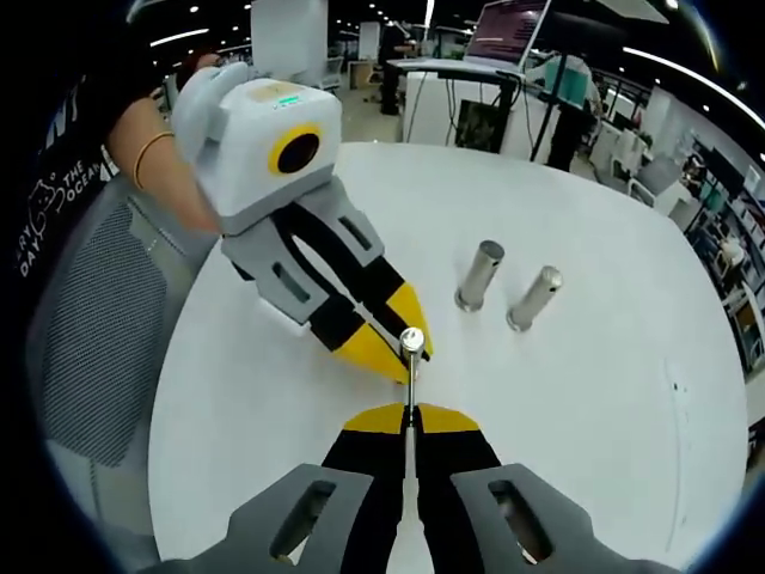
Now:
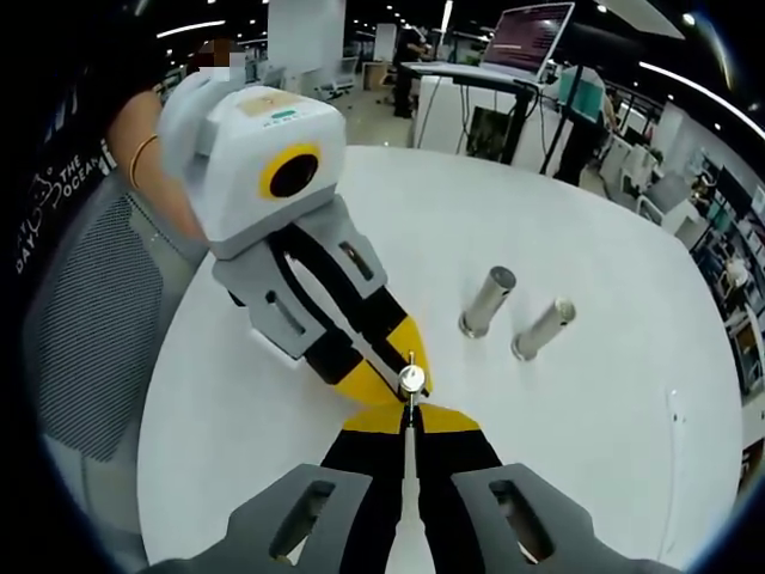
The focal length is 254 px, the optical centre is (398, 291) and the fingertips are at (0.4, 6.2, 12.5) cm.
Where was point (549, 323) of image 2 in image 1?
[539, 291]
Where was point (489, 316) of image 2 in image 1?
[483, 288]
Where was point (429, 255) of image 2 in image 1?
[423, 237]
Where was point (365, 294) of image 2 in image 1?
[364, 263]
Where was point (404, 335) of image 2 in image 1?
[403, 299]
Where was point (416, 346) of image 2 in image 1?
[415, 311]
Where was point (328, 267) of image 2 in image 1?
[329, 240]
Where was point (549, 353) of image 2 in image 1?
[542, 323]
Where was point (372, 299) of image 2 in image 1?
[371, 267]
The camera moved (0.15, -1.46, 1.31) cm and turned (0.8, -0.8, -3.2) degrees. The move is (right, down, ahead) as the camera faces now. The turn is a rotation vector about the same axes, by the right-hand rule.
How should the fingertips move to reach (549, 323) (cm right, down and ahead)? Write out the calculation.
In image 1: (539, 291)
Lens distortion: too large to triangulate
Estimated depth ≈ 15.1 cm
Right of the camera ≈ 10.4 cm
Down from the camera ≈ 2.2 cm
From the fingertips = (right, down, depth) - fingertips = (10.4, 2.2, 15.1) - (0.4, 6.2, 12.5) = (10.0, -4.0, 2.6) cm
Between the fingers? no
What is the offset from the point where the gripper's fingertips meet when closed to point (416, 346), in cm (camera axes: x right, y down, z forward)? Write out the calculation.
In image 1: (415, 311)
Lens distortion: small
Corrected for the turn = (415, 311) rotated by (-0.8, 0.8, 3.2) degrees = (417, 316)
Disparity in y = 316 - 346 = -30 px
Pixels from centre = 316 - 291 = 25 px
Depth = (focal length · move down - pixels from centre · move ahead) / disparity = (254 · (-1.46) - 25 · 1.31) / (-30) = (-370.84 - 32.75) / (-30) = -403.59 / (-30) = 13.5 cm
Right of the camera = (x - centre x) · depth / focal length = (416 - 398) · 13.5 / 254 = 1.0 cm
Down from the camera = (y - centre y) · depth / focal length = (346 - 291) · 13.5 / 254 = 2.9 cm
From the fingertips = (right, down, depth) - fingertips = (1.0, 2.9, 13.5) - (0.4, 6.2, 12.5) = (0.6, -3.3, 1.0) cm
Between the fingers? no
